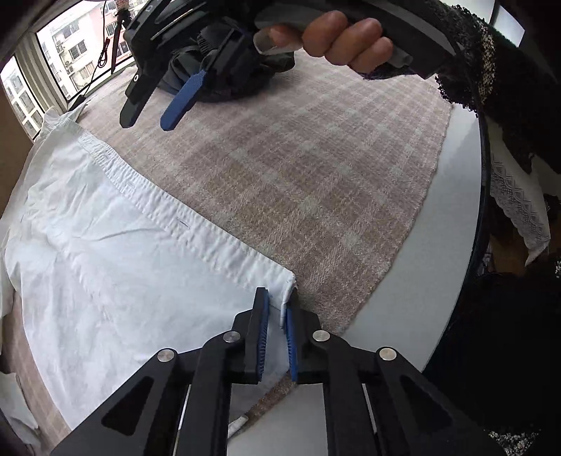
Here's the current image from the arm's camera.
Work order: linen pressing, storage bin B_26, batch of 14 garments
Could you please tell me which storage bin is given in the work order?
B_26
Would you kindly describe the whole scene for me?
A white garment lies on a checked, pinkish-brown cloth covering a pale table, and black gripper jaws with blue tips are pinching its edge. A hand at the top holds another black gripper with a blue tip, and a dark bundle sits on the cloth behind it. Windows at the upper left show buildings outside.
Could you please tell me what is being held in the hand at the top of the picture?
A black hand-held gripper
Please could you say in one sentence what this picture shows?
A gripper is pinching the edge of a white garment on a cloth-covered table, while a person's hand holds a second gripper nearby.
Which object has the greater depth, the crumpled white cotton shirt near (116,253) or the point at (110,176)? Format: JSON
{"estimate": "point at (110,176)"}
